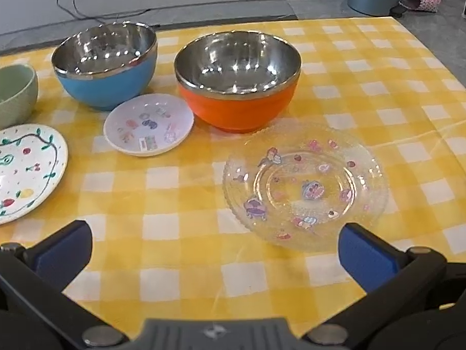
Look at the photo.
Is the 20 cm opening of the gripper wide enough for the orange bowl at pixel column 238, row 81?
Yes

Along the horizontal axis of the image, is the orange bowl at pixel column 238, row 81 left or right of the blue bowl at pixel column 104, row 74?
Right

How do I get the yellow checked cloth at pixel column 172, row 254 to the location of the orange bowl at pixel column 238, row 81? Answer in camera directions: left/right, up/down, forward/back. Roughly is fine.
Right 6 cm, up 15 cm, forward 11 cm

